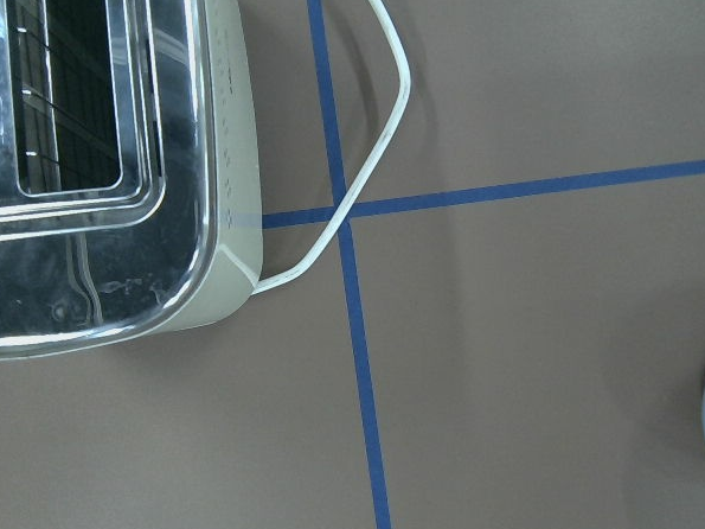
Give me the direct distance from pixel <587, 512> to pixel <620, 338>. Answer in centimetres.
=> 12.5 cm
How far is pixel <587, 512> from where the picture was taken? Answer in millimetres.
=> 383 mm
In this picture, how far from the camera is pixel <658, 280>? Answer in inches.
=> 15.6 in
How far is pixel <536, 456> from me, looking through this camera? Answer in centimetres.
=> 38.4 cm
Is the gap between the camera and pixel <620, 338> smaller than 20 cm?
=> no
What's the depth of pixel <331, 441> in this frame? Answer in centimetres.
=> 38.0 cm
